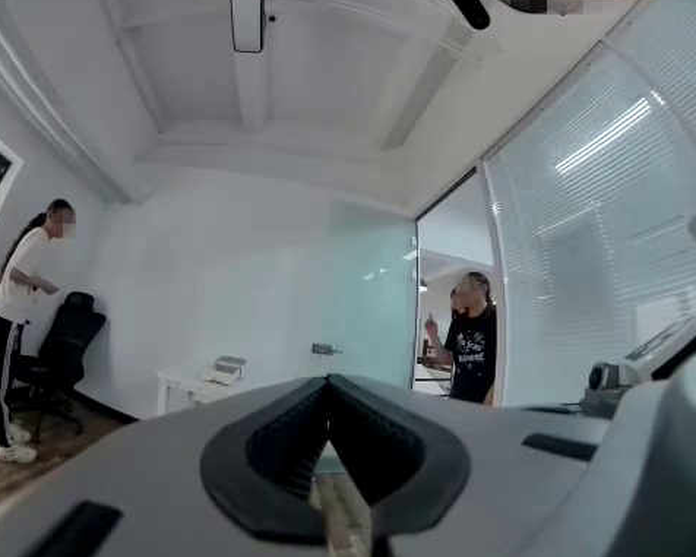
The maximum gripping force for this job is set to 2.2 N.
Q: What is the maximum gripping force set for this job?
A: The maximum gripping force is set to 2.2 N.
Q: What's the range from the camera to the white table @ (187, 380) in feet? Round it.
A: 3
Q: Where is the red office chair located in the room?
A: The office chair is black; it is on the left.
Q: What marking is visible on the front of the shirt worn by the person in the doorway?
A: A white printed design
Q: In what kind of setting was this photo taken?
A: An indoor office room
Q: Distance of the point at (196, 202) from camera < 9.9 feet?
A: Yep.
